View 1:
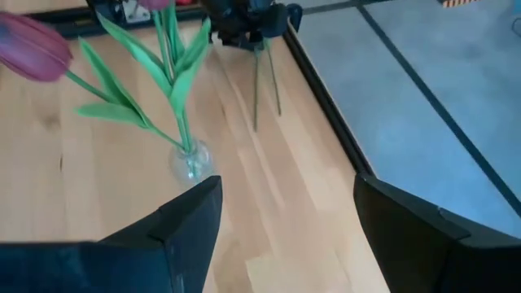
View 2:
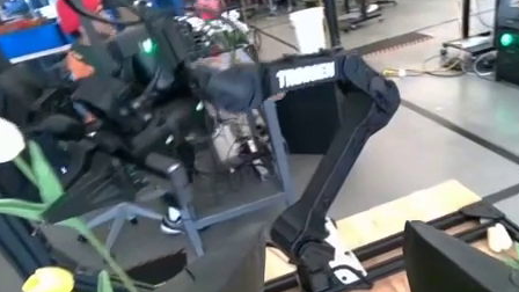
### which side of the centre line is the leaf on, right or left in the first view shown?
Left.

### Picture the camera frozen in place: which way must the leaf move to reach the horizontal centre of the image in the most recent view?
Right.

